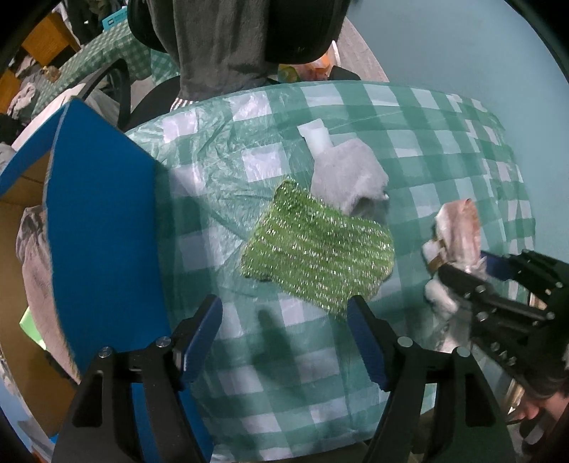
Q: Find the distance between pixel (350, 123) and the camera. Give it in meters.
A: Approximately 0.176 meters.
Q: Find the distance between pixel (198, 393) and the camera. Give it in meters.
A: Approximately 0.157 meters.
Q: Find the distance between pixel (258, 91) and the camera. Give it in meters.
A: Approximately 0.174 meters.
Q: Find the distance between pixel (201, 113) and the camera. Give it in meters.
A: Approximately 0.170 meters.
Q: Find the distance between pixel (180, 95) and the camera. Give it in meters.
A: Approximately 0.393 meters.
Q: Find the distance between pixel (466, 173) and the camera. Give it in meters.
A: Approximately 0.180 meters.
